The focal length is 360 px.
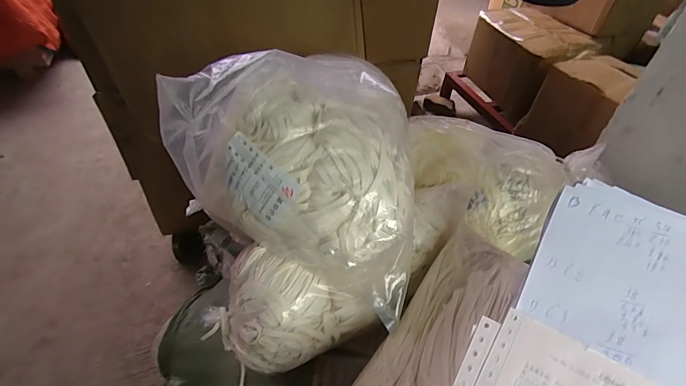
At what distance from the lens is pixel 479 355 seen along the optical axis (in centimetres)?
29.5

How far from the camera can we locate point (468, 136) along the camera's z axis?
0.692 m

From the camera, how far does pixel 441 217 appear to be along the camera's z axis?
0.488 m

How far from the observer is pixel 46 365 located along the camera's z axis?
45.95 inches

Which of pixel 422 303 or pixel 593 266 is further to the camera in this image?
pixel 422 303

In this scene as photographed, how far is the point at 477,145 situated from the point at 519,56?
1.300 m

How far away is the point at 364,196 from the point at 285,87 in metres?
0.151

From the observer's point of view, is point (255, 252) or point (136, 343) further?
point (136, 343)

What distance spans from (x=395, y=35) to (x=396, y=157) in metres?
1.086

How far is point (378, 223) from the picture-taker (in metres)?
0.380

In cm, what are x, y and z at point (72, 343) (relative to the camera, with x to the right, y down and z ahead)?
(-96.9, 53.7, 129.2)

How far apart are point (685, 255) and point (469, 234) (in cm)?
19.6

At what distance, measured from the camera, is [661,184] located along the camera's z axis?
83.2 centimetres

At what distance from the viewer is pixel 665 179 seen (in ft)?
2.702

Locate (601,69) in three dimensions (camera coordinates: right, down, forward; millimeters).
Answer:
(995, -476, 1389)

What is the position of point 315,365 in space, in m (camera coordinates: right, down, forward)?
(-0.037, 0.231, 0.482)

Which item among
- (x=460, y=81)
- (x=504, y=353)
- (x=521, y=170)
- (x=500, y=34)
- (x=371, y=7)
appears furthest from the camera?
(x=460, y=81)

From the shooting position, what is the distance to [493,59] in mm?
1875

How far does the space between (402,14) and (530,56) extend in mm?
731

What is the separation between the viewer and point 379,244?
0.388 m

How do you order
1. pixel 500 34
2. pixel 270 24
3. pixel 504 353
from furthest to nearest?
pixel 500 34
pixel 270 24
pixel 504 353

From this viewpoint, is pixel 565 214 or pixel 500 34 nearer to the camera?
pixel 565 214

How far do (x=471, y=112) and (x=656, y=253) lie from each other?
6.874 ft
